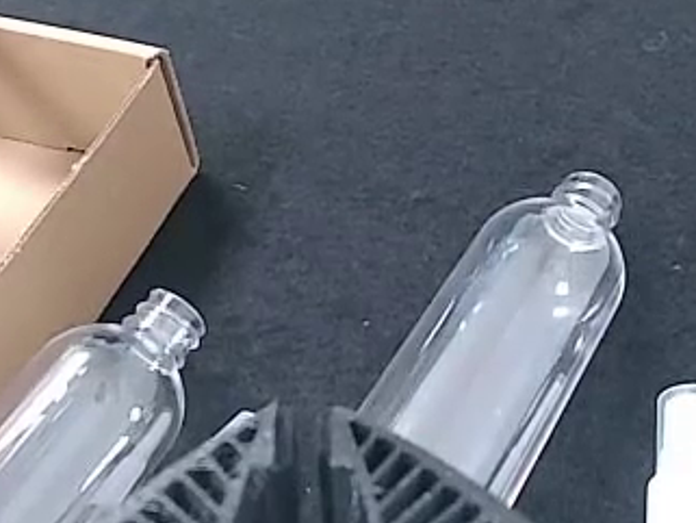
does the spot at 252,211 sit closer to the lens than the spot at 85,452 does
No
Distance of the spot at 469,90 from the lens? Roughly is fine.
322 millimetres
depth of the spot at 319,196
Roughly is fine.
302 millimetres
What's the length of the vector from the spot at 491,100 to the spot at 319,196? Roughly is fine.
65 millimetres
